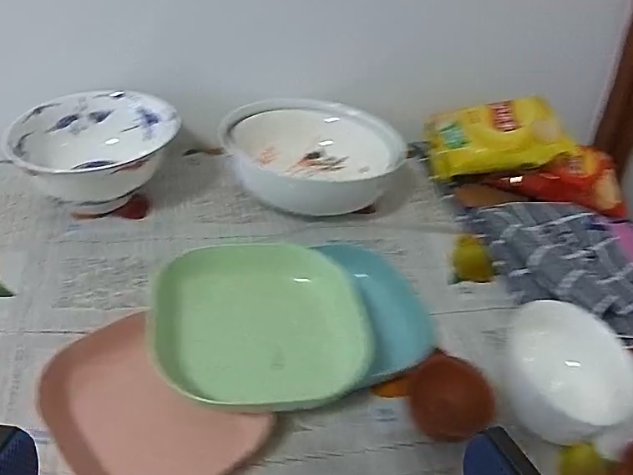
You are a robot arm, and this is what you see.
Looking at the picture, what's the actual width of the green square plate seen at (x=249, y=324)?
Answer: Edge to edge, the green square plate seen at (x=249, y=324) spans 14.6 cm.
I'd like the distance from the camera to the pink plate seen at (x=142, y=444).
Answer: Relative to the camera, the pink plate seen at (x=142, y=444) sits at a depth of 32.4 cm.
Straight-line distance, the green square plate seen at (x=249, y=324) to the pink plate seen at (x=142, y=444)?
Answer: The straight-line distance between the green square plate seen at (x=249, y=324) and the pink plate seen at (x=142, y=444) is 11.3 cm.
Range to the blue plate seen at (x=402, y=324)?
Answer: The depth of the blue plate seen at (x=402, y=324) is 40.8 cm.
